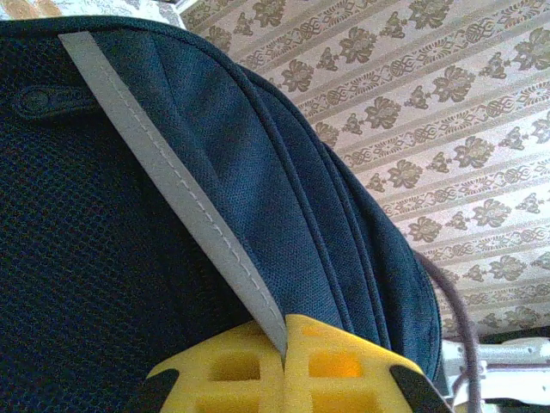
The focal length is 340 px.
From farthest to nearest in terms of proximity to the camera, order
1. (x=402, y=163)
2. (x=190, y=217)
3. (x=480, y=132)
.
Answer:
(x=402, y=163)
(x=480, y=132)
(x=190, y=217)

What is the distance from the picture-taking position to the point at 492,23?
570 millimetres

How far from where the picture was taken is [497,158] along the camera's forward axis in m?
0.656

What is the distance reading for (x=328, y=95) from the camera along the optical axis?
70.6 centimetres

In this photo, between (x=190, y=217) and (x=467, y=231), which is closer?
(x=190, y=217)

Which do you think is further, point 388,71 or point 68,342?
point 388,71

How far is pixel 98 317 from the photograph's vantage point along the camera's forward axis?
3.27 inches

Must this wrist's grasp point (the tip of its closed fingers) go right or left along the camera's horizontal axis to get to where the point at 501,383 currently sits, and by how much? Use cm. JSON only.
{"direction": "right", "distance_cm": 21.4}

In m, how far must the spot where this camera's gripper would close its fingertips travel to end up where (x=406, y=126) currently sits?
0.674

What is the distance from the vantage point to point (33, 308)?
0.079m

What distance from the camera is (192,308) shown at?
8.7cm

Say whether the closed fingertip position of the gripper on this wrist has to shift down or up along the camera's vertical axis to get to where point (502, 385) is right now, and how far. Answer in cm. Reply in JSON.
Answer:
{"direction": "down", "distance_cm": 13.8}

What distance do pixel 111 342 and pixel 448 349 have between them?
0.319m

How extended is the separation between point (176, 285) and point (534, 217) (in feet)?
2.654

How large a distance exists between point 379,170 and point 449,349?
480mm

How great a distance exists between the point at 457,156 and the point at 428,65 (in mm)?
189

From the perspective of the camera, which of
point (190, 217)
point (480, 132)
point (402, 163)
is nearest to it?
point (190, 217)

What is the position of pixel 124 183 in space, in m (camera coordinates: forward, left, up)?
(0.091, 0.042, 0.006)

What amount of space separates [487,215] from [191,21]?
0.769m

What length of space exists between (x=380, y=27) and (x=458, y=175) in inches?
13.16

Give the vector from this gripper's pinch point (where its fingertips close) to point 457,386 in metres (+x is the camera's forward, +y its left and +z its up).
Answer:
(0.205, -0.160, -0.127)

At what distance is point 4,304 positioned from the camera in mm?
77

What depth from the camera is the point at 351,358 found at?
0.228 feet

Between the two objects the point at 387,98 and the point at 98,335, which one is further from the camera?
the point at 387,98

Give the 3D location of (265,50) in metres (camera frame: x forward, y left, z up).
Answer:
(0.709, 0.026, 0.333)

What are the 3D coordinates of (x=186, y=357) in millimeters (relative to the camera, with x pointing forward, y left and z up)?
(68, 19, -31)

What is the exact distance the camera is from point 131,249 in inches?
3.47
